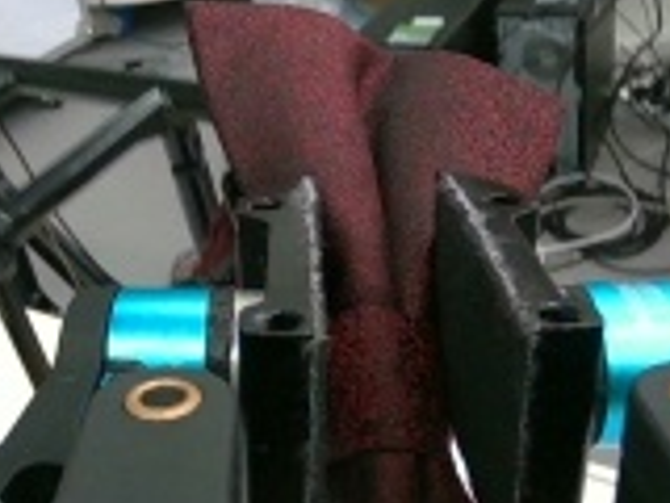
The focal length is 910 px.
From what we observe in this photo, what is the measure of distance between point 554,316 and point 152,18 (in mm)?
2883

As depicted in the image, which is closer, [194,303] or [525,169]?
[194,303]

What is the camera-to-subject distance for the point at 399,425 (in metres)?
0.10

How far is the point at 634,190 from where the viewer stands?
1.66 metres

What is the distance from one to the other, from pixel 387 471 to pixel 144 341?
2.9cm

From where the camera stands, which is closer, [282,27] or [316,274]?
[316,274]

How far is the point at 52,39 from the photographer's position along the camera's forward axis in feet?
7.51

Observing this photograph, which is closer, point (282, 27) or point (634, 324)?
point (634, 324)

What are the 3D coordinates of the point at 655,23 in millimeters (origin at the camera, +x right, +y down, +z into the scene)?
(792, -569, 2286)

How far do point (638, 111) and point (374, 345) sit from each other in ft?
6.34

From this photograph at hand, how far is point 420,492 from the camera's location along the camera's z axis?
3.79 inches

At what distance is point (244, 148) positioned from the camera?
5.01 inches

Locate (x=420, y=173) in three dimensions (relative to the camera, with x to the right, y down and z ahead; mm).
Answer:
(11, -10, 123)

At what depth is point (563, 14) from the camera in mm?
1536

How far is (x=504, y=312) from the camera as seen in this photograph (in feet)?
0.27

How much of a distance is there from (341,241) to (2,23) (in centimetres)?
224.4

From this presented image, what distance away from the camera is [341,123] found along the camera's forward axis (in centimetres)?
12.8

